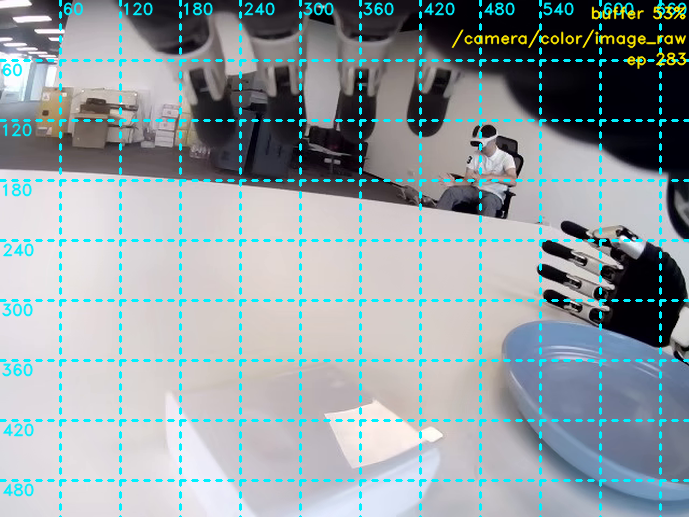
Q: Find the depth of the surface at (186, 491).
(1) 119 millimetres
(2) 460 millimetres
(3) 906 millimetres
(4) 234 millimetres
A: 1
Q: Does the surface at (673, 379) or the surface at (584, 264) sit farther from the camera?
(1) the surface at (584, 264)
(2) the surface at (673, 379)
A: 1
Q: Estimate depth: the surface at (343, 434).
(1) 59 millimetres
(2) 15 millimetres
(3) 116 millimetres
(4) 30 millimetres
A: 3
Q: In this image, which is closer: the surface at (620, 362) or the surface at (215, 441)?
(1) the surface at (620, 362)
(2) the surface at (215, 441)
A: 2
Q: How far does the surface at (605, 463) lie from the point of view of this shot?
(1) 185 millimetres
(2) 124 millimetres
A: 2
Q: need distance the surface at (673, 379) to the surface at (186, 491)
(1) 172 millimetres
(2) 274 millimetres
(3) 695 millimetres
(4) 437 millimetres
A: 2
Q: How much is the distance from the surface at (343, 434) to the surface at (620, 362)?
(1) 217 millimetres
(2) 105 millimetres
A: 1
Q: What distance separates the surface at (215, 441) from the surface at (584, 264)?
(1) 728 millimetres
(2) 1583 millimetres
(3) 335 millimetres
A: 3
